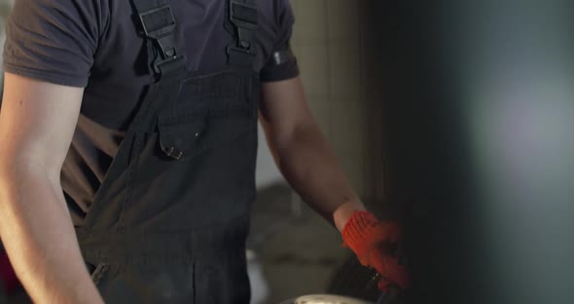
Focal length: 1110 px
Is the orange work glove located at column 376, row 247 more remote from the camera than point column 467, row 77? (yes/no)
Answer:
yes
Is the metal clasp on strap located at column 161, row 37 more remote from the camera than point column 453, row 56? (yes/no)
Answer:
yes
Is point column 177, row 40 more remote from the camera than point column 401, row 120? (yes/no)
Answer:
yes
